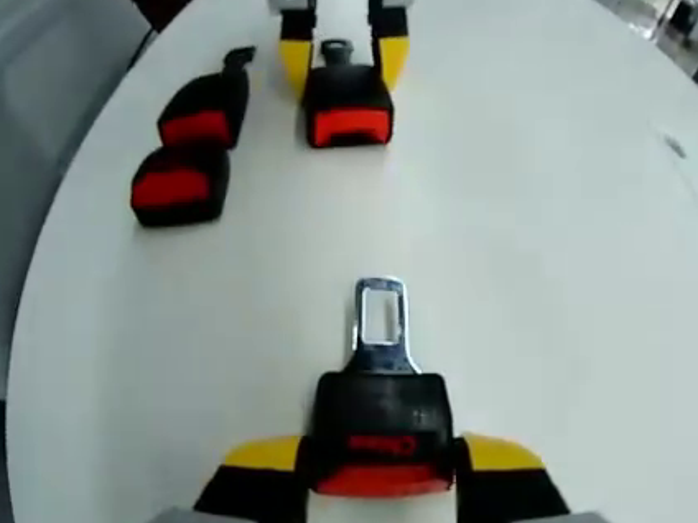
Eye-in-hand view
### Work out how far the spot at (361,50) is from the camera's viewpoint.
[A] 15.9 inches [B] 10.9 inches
[B]

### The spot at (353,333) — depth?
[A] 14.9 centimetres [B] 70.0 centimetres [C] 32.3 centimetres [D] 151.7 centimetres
[A]

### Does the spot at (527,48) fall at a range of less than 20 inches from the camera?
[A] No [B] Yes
[B]

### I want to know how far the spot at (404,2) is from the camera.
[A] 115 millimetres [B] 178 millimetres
[B]

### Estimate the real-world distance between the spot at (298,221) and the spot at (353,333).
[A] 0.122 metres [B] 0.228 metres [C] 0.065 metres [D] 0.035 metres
[C]

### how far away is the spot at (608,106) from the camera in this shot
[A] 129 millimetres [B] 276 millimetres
[B]

